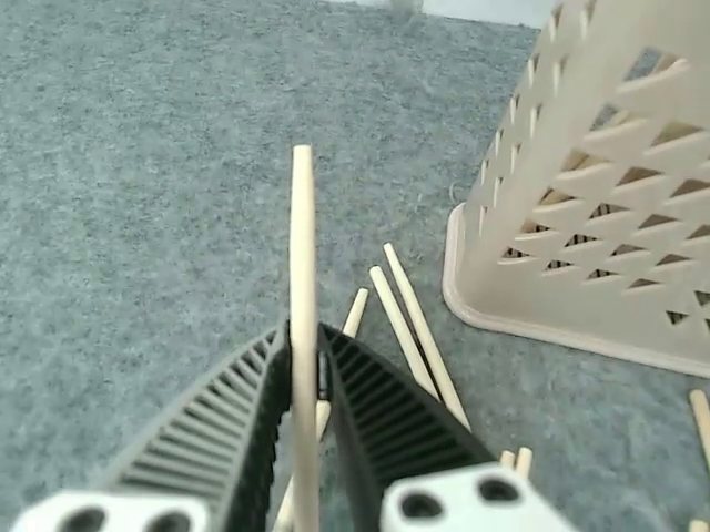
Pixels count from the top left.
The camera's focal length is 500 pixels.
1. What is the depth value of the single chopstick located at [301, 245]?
approx. 13.1 cm
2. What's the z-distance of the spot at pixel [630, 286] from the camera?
approx. 18.3 cm
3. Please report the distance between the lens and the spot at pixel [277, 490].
approx. 17.5 cm
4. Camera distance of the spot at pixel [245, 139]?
approx. 27.0 cm
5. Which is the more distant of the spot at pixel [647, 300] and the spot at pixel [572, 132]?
the spot at pixel [647, 300]
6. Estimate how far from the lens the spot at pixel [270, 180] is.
approx. 25.6 cm
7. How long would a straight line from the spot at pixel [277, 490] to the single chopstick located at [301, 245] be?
approx. 9.5 cm
